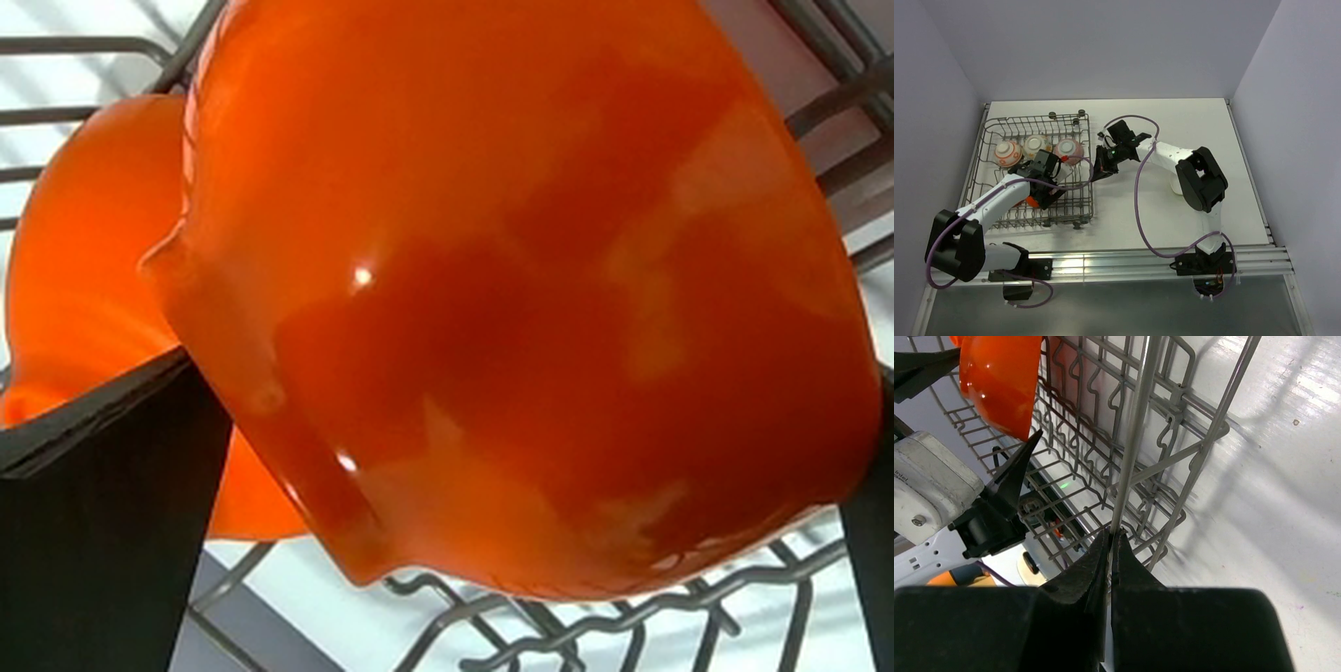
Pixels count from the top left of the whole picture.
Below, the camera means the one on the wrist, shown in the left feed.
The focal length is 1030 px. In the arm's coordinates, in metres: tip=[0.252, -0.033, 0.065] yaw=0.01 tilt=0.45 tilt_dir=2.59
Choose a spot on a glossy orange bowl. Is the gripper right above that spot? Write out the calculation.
Glossy orange bowl: at (526, 244)
Spot straight below the gripper: (530, 369)
Gap right in the image ≈ 0.011 m
Gap up in the image ≈ 0.043 m
Image right, in the arm's axes = (cos(yaw), sin(yaw)) = (cos(0.01), sin(0.01)) = (1.000, 0.010)
Image up, in the arm's axes = (-sin(yaw), cos(yaw)) = (-0.010, 1.000)
Move = gap right · image right + gap up · image up = 0.011 · (1.000, 0.010) + 0.043 · (-0.010, 1.000) = (0.011, 0.043) m
Target = tip + move = (0.252, -0.033) + (0.011, 0.043) = (0.263, 0.010) m
Distance to move = √(0.011² + 0.043²) = 0.044 m
Lined up (within 0.02 m)? 0.044 ≥ 0.02, so no
